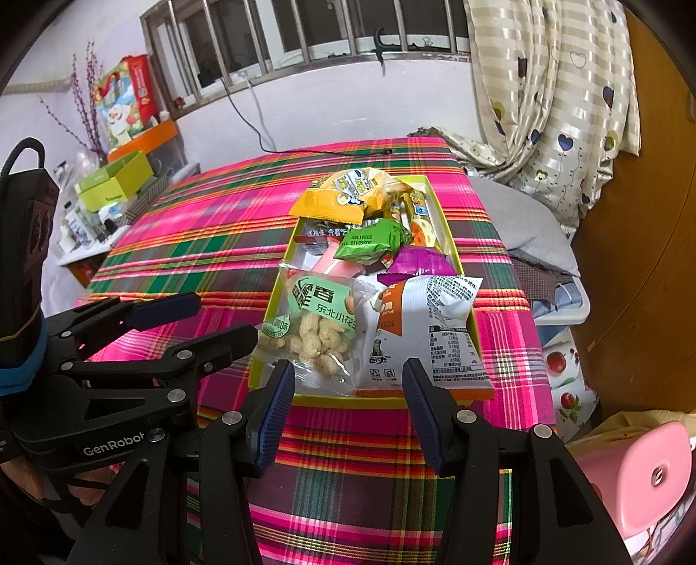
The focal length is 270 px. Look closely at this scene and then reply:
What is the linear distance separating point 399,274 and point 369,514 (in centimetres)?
17.0

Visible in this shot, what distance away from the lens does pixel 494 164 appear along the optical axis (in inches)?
23.81

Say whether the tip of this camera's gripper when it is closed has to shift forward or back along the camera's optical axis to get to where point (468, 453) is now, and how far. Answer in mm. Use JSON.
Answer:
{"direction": "back", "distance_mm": 71}

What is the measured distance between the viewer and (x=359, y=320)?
19.2 cm

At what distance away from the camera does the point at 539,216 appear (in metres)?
0.581

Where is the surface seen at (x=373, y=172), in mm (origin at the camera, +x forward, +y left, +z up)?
(259, -27, 130)

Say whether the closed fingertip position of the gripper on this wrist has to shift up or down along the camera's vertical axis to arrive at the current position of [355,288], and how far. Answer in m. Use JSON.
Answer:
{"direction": "up", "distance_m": 0.042}

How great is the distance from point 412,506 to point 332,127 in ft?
2.872

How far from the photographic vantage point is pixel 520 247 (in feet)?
1.824

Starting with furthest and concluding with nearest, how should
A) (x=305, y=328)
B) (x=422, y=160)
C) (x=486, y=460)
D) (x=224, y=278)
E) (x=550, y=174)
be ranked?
(x=550, y=174), (x=422, y=160), (x=224, y=278), (x=305, y=328), (x=486, y=460)

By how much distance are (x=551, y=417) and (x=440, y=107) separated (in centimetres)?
79.1

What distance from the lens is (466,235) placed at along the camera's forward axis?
277mm

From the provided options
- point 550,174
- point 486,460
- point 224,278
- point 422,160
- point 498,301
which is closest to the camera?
point 486,460

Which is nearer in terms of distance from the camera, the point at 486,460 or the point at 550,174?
the point at 486,460

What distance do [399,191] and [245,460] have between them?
0.852 ft

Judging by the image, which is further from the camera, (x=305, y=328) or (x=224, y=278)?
(x=224, y=278)

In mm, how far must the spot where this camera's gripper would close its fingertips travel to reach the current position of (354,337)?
51

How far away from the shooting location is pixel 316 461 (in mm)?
156

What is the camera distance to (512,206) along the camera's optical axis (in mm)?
591

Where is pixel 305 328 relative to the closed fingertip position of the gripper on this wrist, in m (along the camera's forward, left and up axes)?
(0.041, 0.028, 0.015)

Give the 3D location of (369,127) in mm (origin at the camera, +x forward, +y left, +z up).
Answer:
(689, -67, 507)

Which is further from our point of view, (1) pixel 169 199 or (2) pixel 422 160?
(1) pixel 169 199

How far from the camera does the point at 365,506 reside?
0.131 m

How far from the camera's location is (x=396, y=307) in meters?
0.160

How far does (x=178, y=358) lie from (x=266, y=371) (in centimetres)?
8.2

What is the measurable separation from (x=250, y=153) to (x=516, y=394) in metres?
0.976

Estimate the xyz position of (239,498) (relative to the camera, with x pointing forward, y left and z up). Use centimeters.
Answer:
(4.6, 2.5, -4.8)
